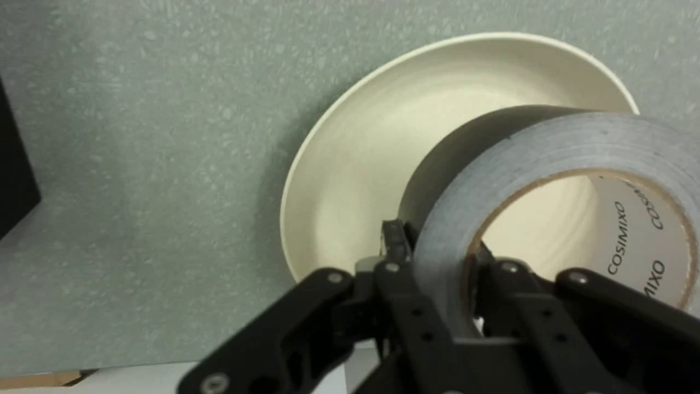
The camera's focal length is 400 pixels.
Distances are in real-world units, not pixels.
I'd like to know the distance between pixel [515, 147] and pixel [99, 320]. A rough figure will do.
About 36 cm.
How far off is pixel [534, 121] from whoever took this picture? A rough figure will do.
About 13 cm.
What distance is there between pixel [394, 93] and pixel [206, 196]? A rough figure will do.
About 15 cm.
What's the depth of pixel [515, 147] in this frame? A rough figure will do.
About 13 cm.
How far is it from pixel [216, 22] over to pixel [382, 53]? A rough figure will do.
About 10 cm.
